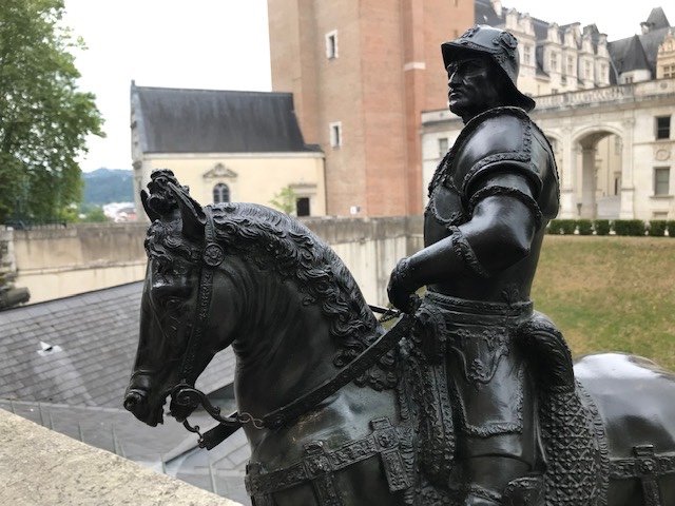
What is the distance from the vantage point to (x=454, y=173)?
94.3 inches

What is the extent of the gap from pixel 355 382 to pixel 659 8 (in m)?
82.8

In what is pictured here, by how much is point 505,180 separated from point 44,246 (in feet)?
64.6

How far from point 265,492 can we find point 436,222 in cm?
132

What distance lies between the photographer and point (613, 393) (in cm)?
270

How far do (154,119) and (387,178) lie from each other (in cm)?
1687

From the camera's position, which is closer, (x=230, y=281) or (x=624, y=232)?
(x=230, y=281)

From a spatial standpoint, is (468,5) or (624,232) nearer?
(624,232)

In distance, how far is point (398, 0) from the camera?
1601 inches

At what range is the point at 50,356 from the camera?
32.7ft

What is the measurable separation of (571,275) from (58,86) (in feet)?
79.2

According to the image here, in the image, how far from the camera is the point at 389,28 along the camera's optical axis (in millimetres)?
40438

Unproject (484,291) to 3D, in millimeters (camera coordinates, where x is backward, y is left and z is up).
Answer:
(-2352, -603, -158)

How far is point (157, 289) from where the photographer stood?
85.8 inches

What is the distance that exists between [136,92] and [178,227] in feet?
135

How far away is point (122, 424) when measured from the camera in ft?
28.8

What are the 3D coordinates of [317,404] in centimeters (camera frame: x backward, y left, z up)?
(-232, 8, -61)

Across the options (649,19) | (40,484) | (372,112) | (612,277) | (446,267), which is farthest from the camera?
(649,19)

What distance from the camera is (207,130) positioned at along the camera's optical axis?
4094 cm

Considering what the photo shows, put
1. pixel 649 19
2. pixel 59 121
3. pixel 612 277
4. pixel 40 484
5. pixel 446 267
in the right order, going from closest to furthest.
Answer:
pixel 446 267, pixel 40 484, pixel 612 277, pixel 59 121, pixel 649 19

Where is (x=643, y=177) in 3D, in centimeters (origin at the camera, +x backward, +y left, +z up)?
(-3183, -1701, 419)

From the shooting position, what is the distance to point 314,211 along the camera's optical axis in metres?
43.7

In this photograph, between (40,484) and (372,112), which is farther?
(372,112)
